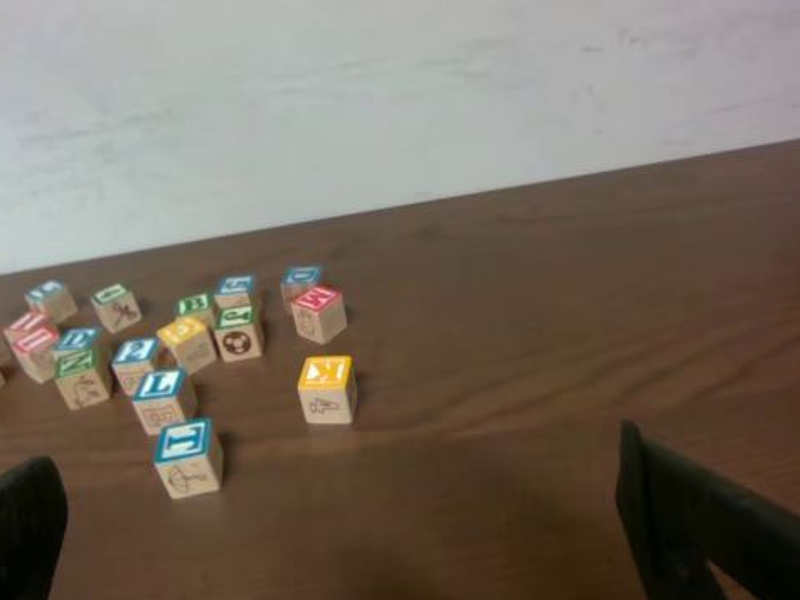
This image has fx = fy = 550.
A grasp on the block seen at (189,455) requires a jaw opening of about 4 centimeters.
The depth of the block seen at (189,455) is 30 centimeters.
